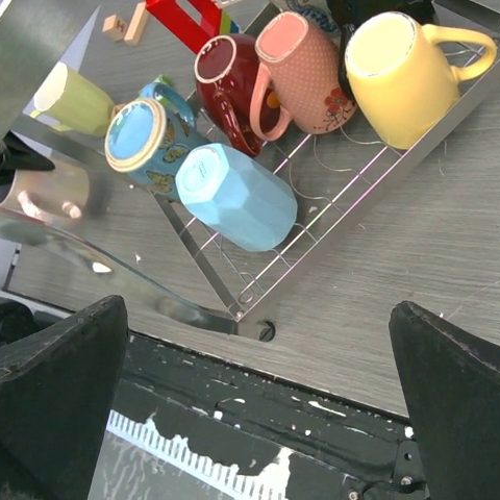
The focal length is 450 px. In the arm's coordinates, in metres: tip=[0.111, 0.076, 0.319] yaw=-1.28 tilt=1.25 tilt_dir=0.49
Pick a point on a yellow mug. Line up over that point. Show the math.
Yellow mug: at (405, 78)
Spot straight below the gripper: (445, 369)
Offset right in the picture ≈ 0.025 m (measured in the arm's xy plane; from this camera angle, the point appears left of the landing spot)
Offset up in the picture ≈ 0.205 m
Picture right, in the arm's axes = (cos(yaw), sin(yaw)) = (cos(-1.28), sin(-1.28)) = (0.287, -0.958)
Picture up, in the arm's axes = (-sin(yaw), cos(yaw)) = (0.958, 0.287)
Move = offset right × picture right + offset up × picture up = 0.025 × (0.287, -0.958) + 0.205 × (0.958, 0.287) = (0.204, 0.035) m
New position = tip + move = (0.111, 0.076) + (0.204, 0.035) = (0.315, 0.111) m
Length of the move = √(0.204² + 0.035²) = 0.207 m
Lined up before the move (within 0.02 m)? 0.207 ≥ 0.02, so no
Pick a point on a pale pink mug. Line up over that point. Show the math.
Pale pink mug: at (295, 47)
Spot straight below the gripper: (445, 369)
Offset right in the picture ≈ -0.060 m
Offset up in the picture ≈ 0.265 m
Picture right, in the arm's axes = (cos(yaw), sin(yaw)) = (cos(-1.28), sin(-1.28)) = (0.287, -0.958)
Picture up, in the arm's axes = (-sin(yaw), cos(yaw)) = (0.958, 0.287)
Move = offset right × picture right + offset up × picture up = -0.060 × (0.287, -0.958) + 0.265 × (0.958, 0.287) = (0.237, 0.134) m
New position = tip + move = (0.111, 0.076) + (0.237, 0.134) = (0.348, 0.210) m
Length of the move = √(0.237² + 0.134²) = 0.272 m
Lined up before the move (within 0.02 m)? 0.272 ≥ 0.02, so no
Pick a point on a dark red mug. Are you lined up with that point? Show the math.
Dark red mug: at (227, 61)
Spot straight below the gripper: (445, 369)
Offset right in the picture ≈ -0.148 m
Offset up in the picture ≈ 0.306 m
Picture right, in the arm's axes = (cos(yaw), sin(yaw)) = (cos(-1.28), sin(-1.28)) = (0.287, -0.958)
Picture up, in the arm's axes = (-sin(yaw), cos(yaw)) = (0.958, 0.287)
Move = offset right × picture right + offset up × picture up = -0.148 × (0.287, -0.958) + 0.306 × (0.958, 0.287) = (0.251, 0.230) m
New position = tip + move = (0.111, 0.076) + (0.251, 0.230) = (0.362, 0.306) m
Length of the move = √(0.251² + 0.230²) = 0.340 m
Lined up (within 0.02 m)? 0.340 ≥ 0.02, so no
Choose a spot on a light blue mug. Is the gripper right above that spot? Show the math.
Light blue mug: at (153, 135)
Spot straight below the gripper: (445, 369)
Offset right in the picture ≈ -0.214 m
Offset up in the picture ≈ 0.224 m
Picture right, in the arm's axes = (cos(yaw), sin(yaw)) = (cos(-1.28), sin(-1.28)) = (0.287, -0.958)
Picture up, in the arm's axes = (-sin(yaw), cos(yaw)) = (0.958, 0.287)
Move = offset right × picture right + offset up × picture up = -0.214 × (0.287, -0.958) + 0.224 × (0.958, 0.287) = (0.153, 0.269) m
New position = tip + move = (0.111, 0.076) + (0.153, 0.269) = (0.264, 0.345) m
Length of the move = √(0.153² + 0.269²) = 0.309 m
Lined up (within 0.02 m)? 0.309 ≥ 0.02, so no
